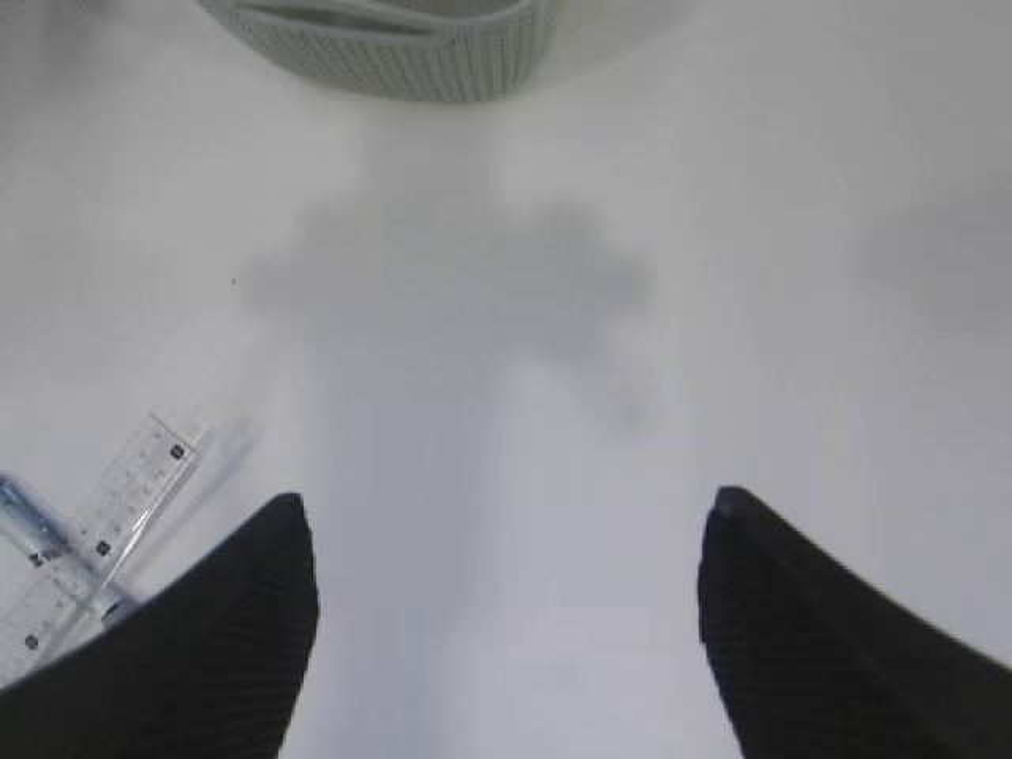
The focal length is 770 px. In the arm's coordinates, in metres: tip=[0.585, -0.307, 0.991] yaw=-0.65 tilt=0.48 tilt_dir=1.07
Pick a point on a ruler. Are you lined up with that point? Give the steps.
Ruler: at (68, 600)
Going straight down, the gripper lands at: (529, 432)
Gap right in the image ~ -0.184 m
Gap up in the image ~ -0.064 m
Image right, in the arm's axes = (cos(yaw), sin(yaw)) = (cos(-0.65), sin(-0.65)) = (0.796, -0.605)
Image up, in the arm's axes = (-sin(yaw), cos(yaw)) = (0.605, 0.796)
Move = gap right * image right + gap up * image up = -0.184 * (0.796, -0.605) + (-0.064) * (0.605, 0.796) = (-0.185, 0.060) m
New position = tip + move = (0.585, -0.307) + (-0.185, 0.060) = (0.400, -0.247) m
Length of the move = sqrt((-0.185)**2 + 0.060**2) = 0.194 m
Lined up (within 0.02 m)? 0.194 >= 0.02, so no
